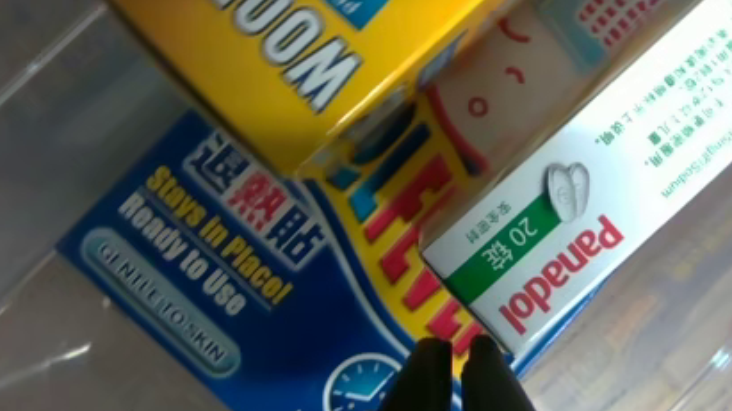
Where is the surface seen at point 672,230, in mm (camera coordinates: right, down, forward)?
(92, 8, 164)

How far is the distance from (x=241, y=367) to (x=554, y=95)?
0.322 ft

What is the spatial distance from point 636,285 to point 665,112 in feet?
0.309

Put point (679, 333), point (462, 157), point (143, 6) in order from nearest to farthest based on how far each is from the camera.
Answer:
point (143, 6) → point (462, 157) → point (679, 333)

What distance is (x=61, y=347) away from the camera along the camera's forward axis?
0.578 feet

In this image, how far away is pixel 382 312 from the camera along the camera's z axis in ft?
0.456

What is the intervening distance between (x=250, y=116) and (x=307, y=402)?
8.2 centimetres

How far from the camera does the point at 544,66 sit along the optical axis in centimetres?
13.5

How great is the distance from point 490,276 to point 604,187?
0.076 ft

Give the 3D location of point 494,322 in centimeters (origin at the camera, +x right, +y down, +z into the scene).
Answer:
(2.1, 1.9, 9.3)

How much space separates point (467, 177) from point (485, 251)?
1.88 inches

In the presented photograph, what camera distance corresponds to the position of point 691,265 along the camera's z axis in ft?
0.540

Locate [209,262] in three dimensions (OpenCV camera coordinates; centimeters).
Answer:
(-3.5, 1.3, 14.1)

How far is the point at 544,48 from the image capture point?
0.135 m

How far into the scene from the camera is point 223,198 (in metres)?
0.140

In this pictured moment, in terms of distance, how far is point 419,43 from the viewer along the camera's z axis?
81 millimetres

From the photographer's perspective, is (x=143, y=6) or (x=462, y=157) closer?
(x=143, y=6)

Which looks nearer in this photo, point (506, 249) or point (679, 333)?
point (506, 249)

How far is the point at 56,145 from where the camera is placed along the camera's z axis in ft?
0.571

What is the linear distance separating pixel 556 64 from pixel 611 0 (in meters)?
0.022

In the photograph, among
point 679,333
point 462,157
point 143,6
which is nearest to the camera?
point 143,6

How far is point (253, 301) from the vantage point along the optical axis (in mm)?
140

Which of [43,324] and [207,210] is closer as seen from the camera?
[207,210]
